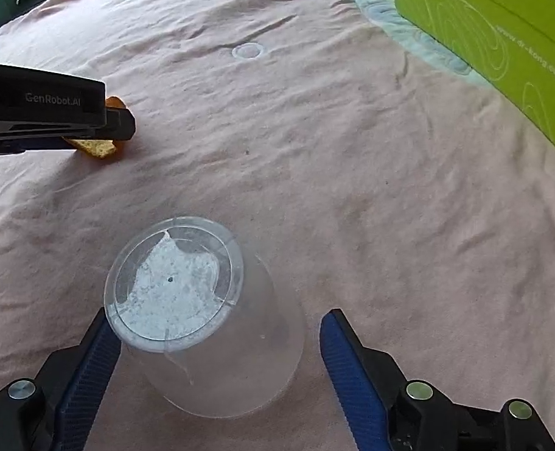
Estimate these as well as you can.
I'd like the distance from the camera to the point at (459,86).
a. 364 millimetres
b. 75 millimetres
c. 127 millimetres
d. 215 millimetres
d
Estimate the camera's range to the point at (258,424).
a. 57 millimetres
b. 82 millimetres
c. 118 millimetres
c
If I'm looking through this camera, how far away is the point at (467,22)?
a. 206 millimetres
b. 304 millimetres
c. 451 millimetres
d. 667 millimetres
a
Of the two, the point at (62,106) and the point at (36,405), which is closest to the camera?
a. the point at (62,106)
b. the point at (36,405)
b
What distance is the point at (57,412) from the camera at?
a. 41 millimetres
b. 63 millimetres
b
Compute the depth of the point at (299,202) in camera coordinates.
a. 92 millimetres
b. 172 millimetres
b
